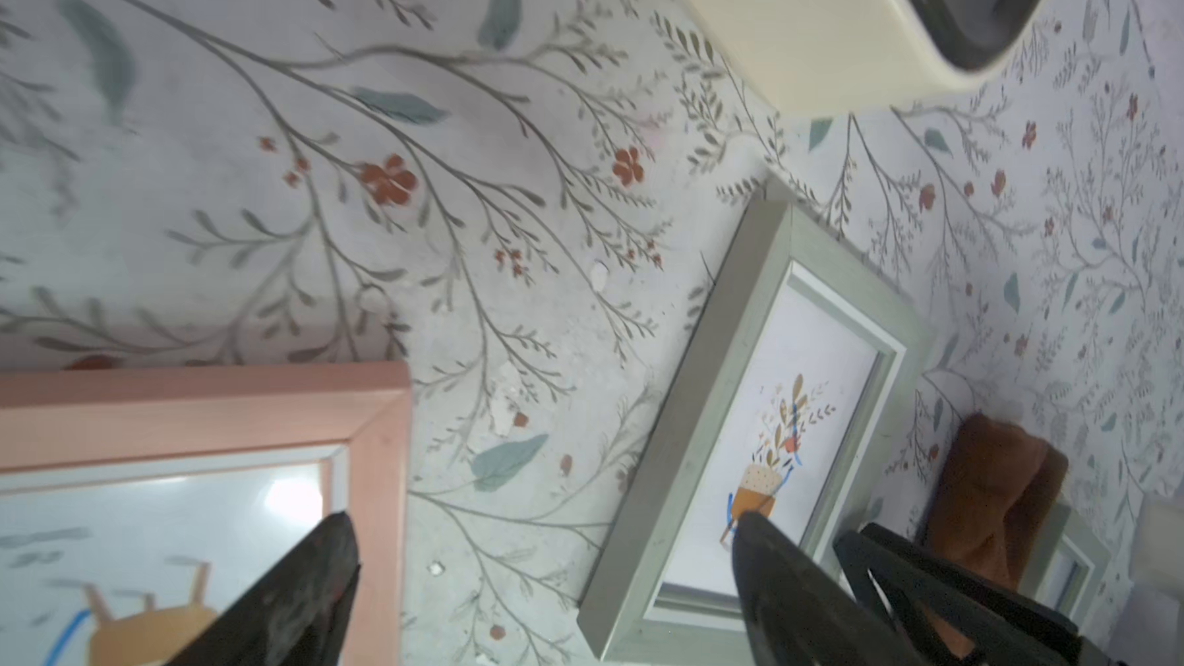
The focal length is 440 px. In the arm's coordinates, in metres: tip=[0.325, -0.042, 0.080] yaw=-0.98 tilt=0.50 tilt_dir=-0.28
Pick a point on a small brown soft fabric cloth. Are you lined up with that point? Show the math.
Small brown soft fabric cloth: pixel (1005, 471)
Where the gripper would land: (483, 407)
Offset right in the picture ≈ 0.334 m
Offset up in the picture ≈ -0.091 m
Picture right, in the arm's axes = (cos(yaw), sin(yaw)) = (cos(-0.98), sin(-0.98)) = (0.557, -0.830)
Picture up, in the arm's axes = (-sin(yaw), cos(yaw)) = (0.830, 0.557)
Move = offset right · picture right + offset up · picture up = 0.334 · (0.557, -0.830) + (-0.091) · (0.830, 0.557) = (0.111, -0.328) m
Target = tip + move = (0.325, -0.042) + (0.111, -0.328) = (0.436, -0.370) m
Length of the move = √(0.111² + (-0.328)²) = 0.346 m
Lined up (within 0.02 m)? 0.346 ≥ 0.02, so no
